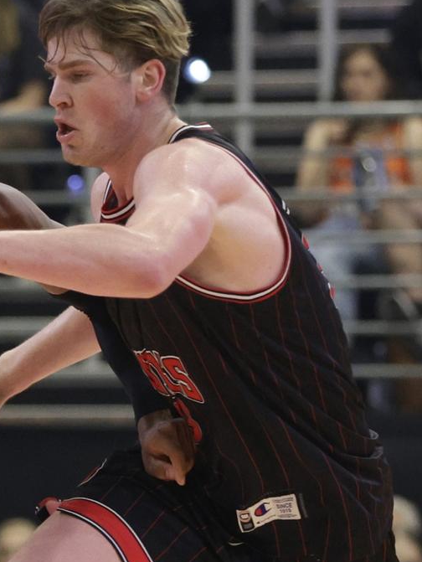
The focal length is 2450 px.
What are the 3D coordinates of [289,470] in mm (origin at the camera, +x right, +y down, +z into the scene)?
(173, 418, 5403)

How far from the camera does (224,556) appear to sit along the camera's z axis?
565 centimetres

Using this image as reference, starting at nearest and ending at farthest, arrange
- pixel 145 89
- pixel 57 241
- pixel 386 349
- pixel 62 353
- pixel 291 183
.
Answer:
pixel 57 241, pixel 145 89, pixel 62 353, pixel 386 349, pixel 291 183

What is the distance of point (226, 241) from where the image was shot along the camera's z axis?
190 inches

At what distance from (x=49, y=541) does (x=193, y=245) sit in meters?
1.20

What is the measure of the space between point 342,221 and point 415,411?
3.48ft

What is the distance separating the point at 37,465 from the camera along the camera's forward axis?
34.7 feet

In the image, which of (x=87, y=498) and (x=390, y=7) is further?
(x=390, y=7)

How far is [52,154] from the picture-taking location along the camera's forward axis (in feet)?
36.2

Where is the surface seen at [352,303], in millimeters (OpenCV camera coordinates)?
(640, 103, 11104)

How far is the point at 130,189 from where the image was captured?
5.26 meters

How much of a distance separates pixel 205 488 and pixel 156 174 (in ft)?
4.22

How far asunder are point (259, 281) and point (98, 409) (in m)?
5.86

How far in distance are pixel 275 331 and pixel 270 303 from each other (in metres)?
0.10

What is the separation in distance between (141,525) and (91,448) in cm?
506

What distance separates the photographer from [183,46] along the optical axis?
5.26m

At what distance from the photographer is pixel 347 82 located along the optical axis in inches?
453

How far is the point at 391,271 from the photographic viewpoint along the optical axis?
436 inches

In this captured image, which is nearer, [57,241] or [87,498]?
[57,241]

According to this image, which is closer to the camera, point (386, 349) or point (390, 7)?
point (386, 349)

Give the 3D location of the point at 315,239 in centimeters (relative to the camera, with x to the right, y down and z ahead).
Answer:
(45, -18, 1068)

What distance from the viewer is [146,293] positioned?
4.21m

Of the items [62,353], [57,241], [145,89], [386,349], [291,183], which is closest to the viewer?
[57,241]
